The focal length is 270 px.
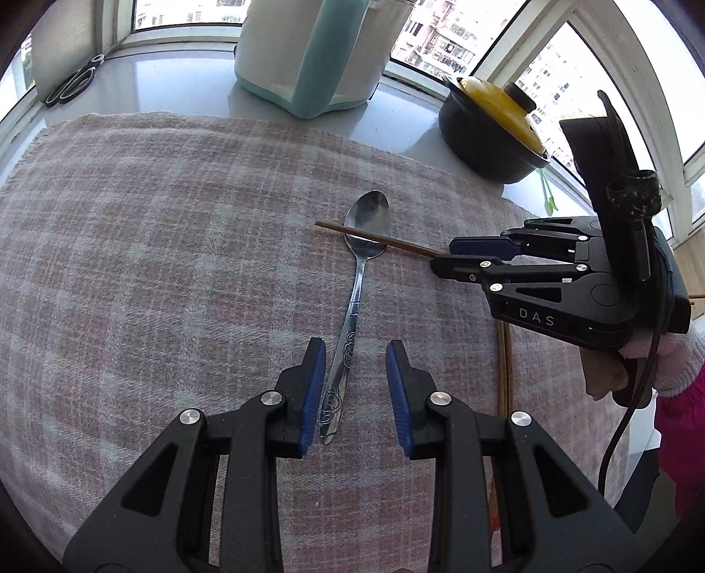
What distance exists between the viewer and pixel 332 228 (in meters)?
0.179

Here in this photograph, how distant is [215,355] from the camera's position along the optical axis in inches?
4.79

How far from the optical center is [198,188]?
0.155 meters

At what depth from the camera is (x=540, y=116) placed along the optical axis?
40.2 centimetres

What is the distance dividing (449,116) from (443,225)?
6.65 inches

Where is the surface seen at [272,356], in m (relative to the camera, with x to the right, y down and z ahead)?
(-0.042, 0.040, 0.133)

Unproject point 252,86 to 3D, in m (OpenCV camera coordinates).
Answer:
(-0.101, -0.192, 0.207)

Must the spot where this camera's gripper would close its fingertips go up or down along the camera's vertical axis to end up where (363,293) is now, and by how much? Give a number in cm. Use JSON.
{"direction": "up", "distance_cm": 2.6}

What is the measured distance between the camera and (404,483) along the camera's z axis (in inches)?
4.89

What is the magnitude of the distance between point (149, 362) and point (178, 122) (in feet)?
0.650

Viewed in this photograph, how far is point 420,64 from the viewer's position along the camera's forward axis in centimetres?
35.1

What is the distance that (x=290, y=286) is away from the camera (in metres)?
0.153

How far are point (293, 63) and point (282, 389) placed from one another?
9.38 inches

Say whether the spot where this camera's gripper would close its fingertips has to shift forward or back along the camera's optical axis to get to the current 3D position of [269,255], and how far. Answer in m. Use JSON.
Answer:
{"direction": "forward", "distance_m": 0.025}

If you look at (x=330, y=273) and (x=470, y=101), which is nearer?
(x=330, y=273)

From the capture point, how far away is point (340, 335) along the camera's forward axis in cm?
15.1

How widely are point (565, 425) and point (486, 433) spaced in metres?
0.245

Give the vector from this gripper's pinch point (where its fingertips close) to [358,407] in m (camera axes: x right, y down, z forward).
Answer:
(0.003, 0.035, 0.006)

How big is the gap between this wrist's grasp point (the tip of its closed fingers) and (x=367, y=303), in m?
0.041

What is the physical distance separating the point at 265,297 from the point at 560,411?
0.953 ft

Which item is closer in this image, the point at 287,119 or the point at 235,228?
the point at 235,228

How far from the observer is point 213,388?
115 millimetres

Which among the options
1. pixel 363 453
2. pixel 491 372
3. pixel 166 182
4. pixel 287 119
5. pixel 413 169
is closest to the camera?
pixel 363 453

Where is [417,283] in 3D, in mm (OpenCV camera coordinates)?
(45, 3, 187)

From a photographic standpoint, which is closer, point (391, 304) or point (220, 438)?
point (220, 438)

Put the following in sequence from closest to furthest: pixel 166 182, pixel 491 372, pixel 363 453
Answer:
pixel 363 453
pixel 166 182
pixel 491 372

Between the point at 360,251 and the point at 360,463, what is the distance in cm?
13.1
